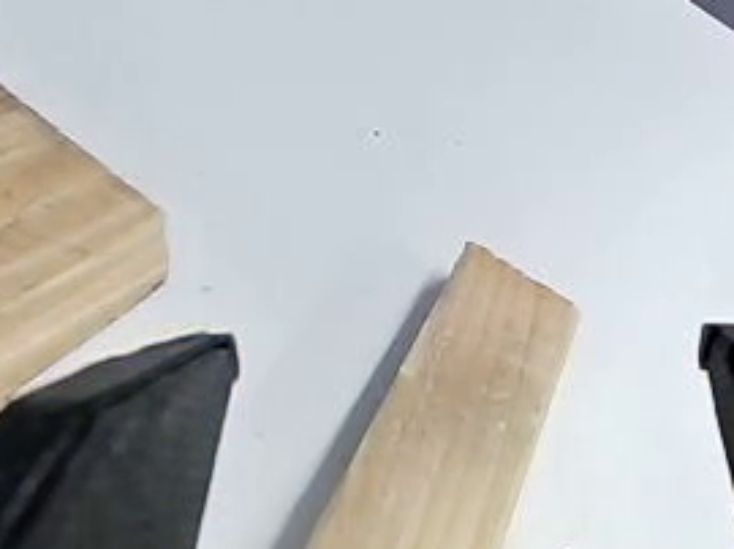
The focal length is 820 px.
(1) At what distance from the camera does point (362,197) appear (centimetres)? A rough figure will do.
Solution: roughly 24 cm
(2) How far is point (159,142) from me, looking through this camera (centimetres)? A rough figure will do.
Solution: roughly 23 cm
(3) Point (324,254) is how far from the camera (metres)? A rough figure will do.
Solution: roughly 0.22 m
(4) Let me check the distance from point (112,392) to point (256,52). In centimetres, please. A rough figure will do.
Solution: roughly 20 cm
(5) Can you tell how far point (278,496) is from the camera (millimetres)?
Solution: roughly 176 mm
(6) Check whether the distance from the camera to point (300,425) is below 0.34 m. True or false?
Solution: true
